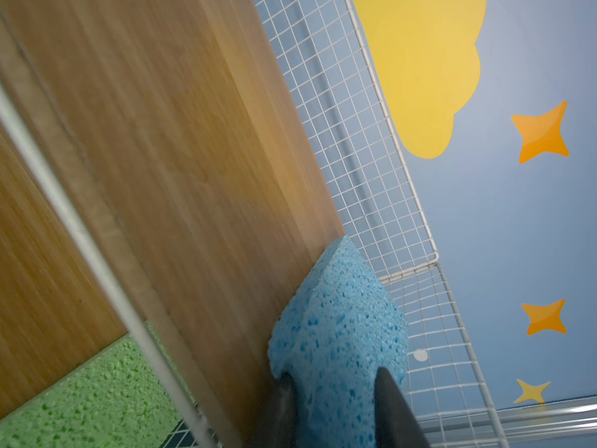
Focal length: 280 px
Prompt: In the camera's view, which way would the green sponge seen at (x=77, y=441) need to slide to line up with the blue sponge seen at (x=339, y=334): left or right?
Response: Right

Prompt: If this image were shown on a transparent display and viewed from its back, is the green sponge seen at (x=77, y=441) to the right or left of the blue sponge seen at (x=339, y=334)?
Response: Right

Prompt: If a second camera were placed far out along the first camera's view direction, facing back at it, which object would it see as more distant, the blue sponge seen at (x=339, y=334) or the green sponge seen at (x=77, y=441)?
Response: The blue sponge

